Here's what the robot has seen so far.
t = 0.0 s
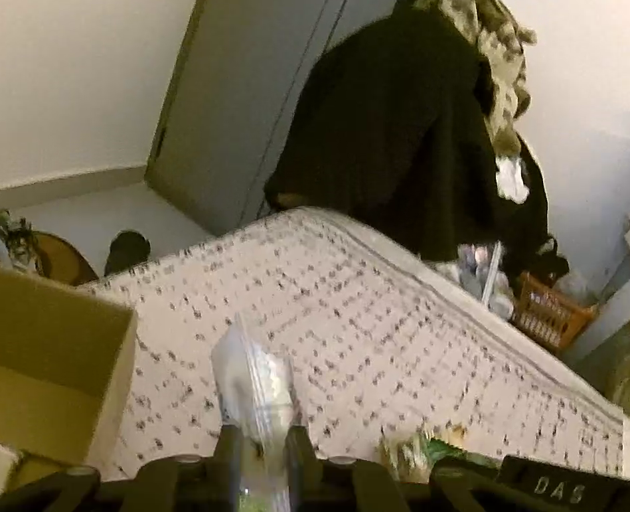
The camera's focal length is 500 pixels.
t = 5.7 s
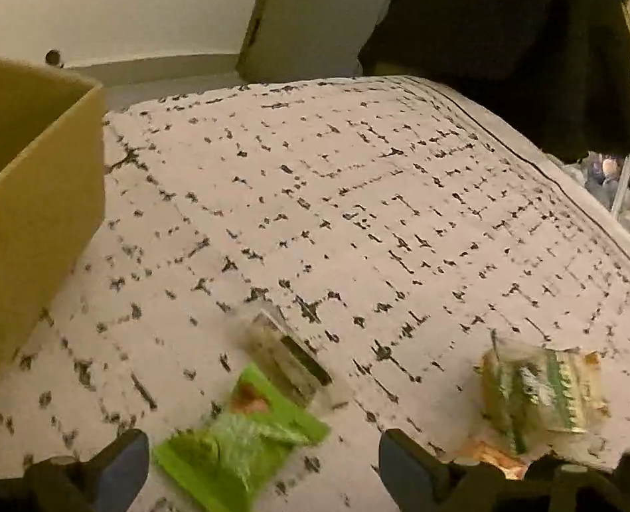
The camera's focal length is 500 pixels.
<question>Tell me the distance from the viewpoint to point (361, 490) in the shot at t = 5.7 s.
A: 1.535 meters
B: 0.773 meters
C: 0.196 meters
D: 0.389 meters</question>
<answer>C</answer>
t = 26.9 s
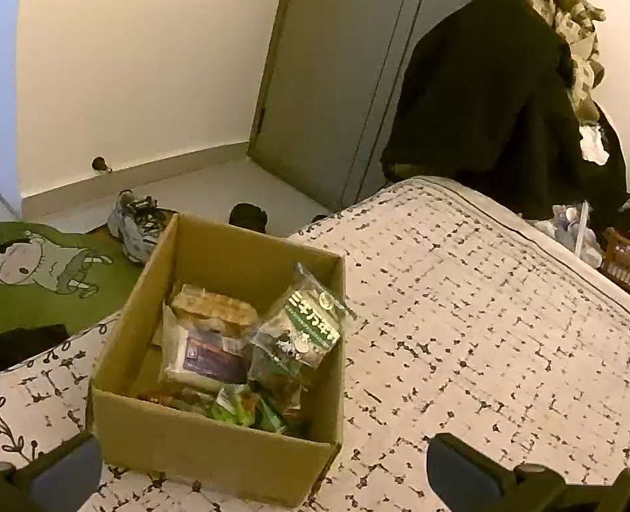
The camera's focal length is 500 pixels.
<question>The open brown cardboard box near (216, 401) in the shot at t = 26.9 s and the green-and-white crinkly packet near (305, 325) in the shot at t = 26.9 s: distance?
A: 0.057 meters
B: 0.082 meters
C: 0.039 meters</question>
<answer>B</answer>
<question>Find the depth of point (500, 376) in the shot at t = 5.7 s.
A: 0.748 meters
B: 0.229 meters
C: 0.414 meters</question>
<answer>B</answer>
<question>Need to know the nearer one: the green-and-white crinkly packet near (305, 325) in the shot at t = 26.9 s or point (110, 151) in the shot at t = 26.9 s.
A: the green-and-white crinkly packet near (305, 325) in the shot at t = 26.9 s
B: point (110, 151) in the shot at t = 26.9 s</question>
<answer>A</answer>
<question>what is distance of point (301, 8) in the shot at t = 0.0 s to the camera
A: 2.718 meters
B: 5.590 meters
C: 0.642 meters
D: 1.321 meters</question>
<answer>D</answer>
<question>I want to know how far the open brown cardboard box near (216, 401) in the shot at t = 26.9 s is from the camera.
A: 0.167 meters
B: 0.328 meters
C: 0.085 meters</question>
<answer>B</answer>
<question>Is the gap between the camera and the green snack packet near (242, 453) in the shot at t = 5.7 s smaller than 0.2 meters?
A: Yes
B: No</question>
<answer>A</answer>
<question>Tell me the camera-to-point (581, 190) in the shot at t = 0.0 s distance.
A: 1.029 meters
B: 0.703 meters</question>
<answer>A</answer>
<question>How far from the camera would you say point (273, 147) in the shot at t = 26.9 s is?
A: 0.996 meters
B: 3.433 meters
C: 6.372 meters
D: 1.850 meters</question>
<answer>D</answer>
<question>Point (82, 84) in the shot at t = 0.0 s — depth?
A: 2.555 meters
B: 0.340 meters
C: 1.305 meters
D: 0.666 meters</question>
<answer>C</answer>
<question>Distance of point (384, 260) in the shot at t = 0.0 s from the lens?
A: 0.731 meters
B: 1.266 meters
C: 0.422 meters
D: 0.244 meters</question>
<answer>A</answer>
